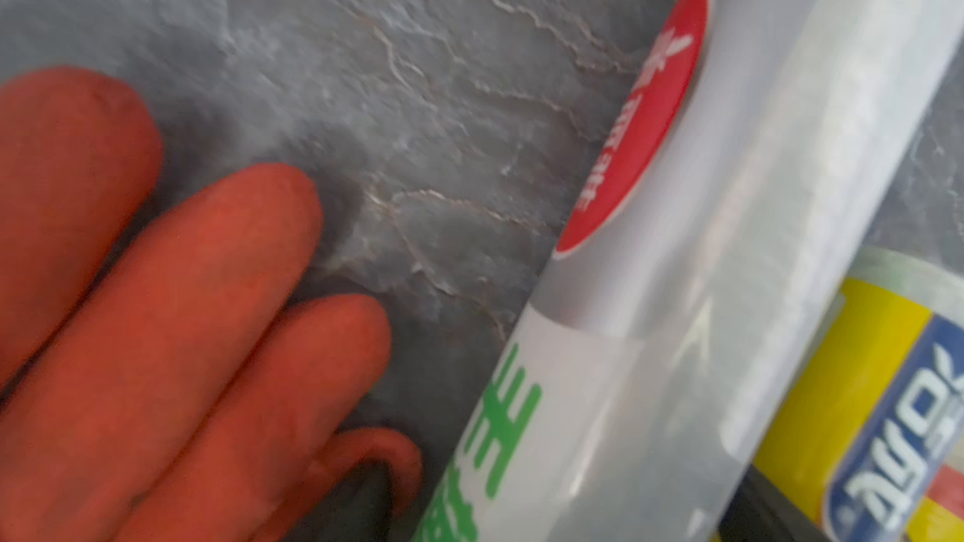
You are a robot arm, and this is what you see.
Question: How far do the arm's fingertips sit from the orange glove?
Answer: 2.8 in

